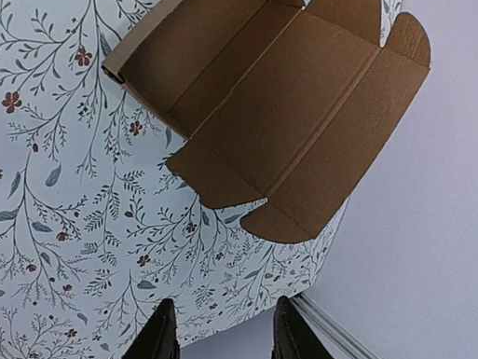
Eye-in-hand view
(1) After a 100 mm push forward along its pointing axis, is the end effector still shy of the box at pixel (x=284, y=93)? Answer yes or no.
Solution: yes
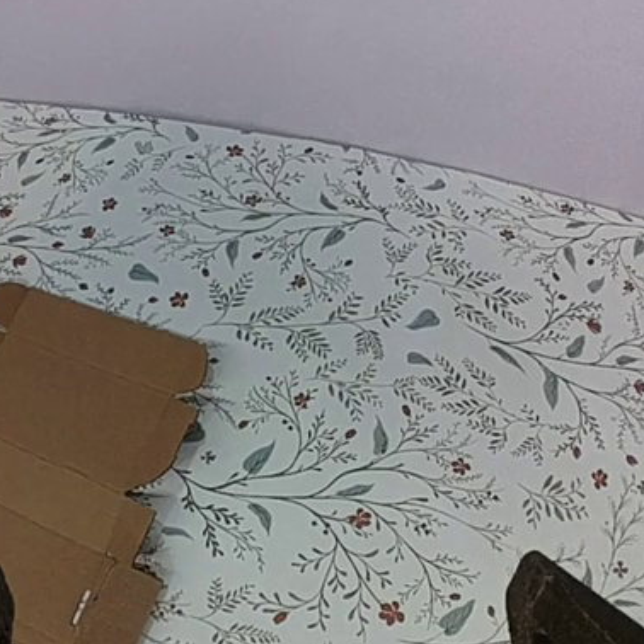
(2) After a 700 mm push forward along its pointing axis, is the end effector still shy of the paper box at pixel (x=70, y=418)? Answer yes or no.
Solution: no
